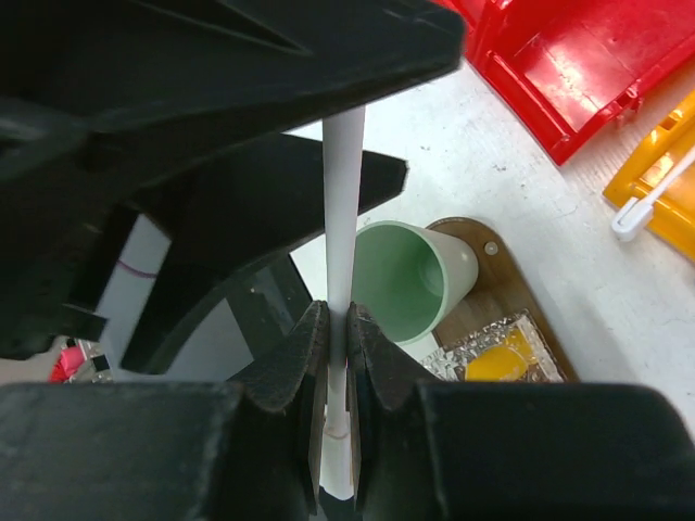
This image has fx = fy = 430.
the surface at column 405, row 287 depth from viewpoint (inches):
15.3
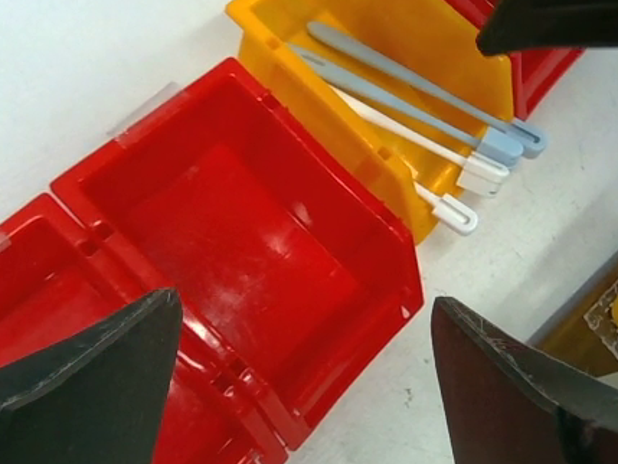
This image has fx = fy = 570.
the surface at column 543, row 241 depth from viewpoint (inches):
16.6
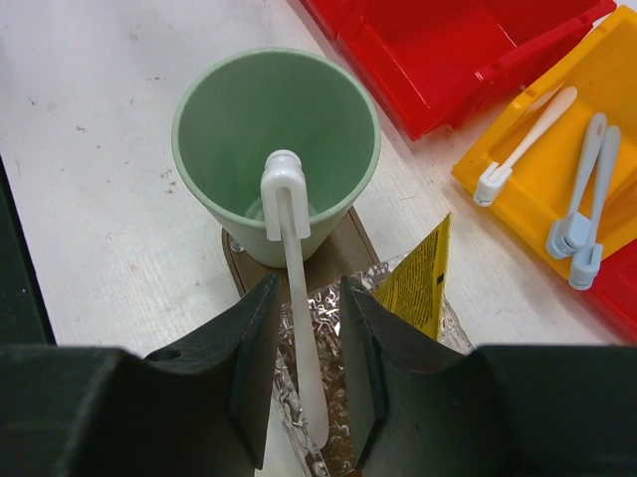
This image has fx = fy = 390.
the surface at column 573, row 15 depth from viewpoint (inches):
12.6
